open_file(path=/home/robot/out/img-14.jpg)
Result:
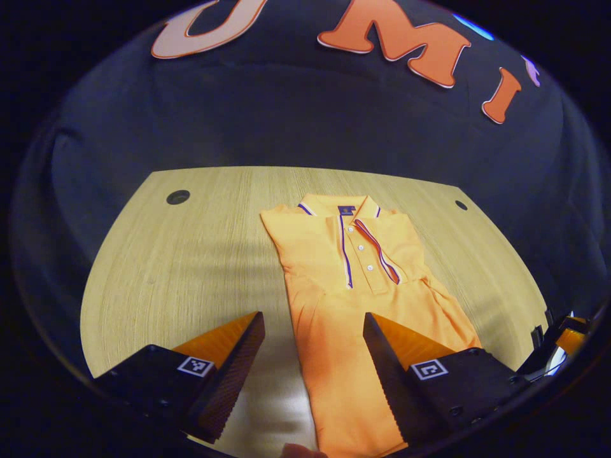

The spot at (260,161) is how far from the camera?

Somewhere near 525 millimeters.

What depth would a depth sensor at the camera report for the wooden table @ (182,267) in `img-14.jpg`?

280 millimeters.

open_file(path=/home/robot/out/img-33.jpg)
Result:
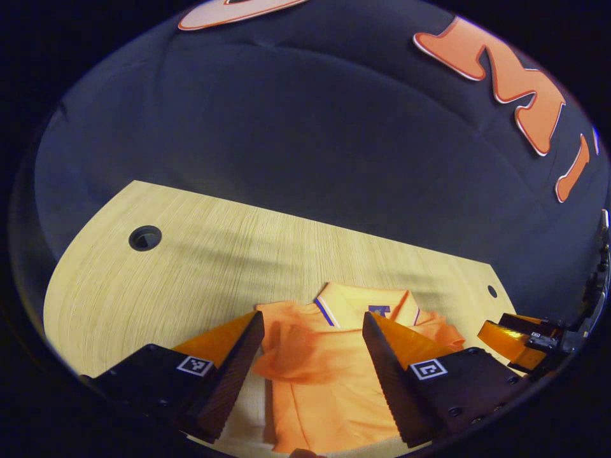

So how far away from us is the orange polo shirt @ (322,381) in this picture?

The camera is 162 millimeters from the orange polo shirt @ (322,381).

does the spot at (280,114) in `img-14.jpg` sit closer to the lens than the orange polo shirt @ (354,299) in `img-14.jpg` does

no

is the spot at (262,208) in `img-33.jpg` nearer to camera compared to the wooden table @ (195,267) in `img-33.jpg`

no

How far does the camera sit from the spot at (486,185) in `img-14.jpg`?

Depth: 641 millimeters.

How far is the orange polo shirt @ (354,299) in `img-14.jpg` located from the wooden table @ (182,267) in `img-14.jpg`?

Approximately 275 millimeters.

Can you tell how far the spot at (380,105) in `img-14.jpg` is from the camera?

The spot at (380,105) in `img-14.jpg` sits about 391 millimeters away.

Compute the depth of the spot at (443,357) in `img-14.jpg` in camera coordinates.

Depth: 60 millimeters.

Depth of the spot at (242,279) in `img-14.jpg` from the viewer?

Maybe 284 millimeters.

